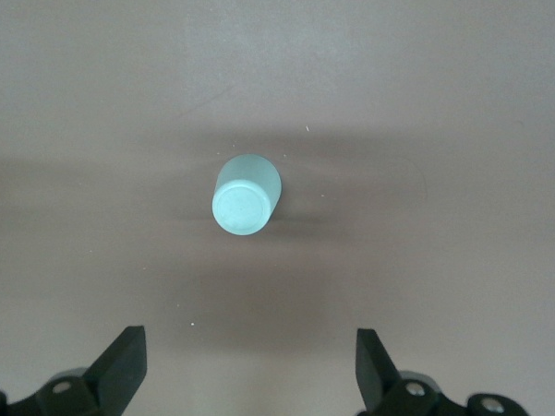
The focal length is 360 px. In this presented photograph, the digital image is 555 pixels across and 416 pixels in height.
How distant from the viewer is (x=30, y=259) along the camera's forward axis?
0.457 m

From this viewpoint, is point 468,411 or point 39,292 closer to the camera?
point 468,411

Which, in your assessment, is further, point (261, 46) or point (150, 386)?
point (150, 386)

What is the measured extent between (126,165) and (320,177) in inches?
8.89

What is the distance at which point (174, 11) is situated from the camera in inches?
14.22

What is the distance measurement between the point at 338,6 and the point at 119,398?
1.230 ft

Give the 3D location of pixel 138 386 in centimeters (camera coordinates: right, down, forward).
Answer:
(-5.7, 7.3, 14.5)

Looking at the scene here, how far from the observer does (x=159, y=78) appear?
0.383 m

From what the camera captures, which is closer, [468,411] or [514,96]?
[468,411]

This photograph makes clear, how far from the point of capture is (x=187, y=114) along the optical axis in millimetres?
395

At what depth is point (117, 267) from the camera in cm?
45.8

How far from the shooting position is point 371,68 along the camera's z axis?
0.375 metres

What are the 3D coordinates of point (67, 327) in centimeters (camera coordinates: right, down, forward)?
(-29.0, 16.6, 49.1)

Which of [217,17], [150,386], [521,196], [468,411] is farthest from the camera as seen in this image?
[150,386]

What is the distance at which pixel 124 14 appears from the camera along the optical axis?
1.191 ft

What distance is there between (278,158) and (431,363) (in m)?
0.361

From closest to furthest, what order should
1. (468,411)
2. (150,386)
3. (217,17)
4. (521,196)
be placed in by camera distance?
(468,411) → (217,17) → (521,196) → (150,386)

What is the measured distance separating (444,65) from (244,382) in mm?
483

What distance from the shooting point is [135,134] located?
1.321 feet

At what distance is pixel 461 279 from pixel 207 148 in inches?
14.00

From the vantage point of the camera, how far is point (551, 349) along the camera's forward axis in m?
0.485

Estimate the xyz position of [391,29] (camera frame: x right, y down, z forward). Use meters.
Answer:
(0.116, -0.183, 0.363)

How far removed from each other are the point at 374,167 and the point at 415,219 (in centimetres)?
8.3
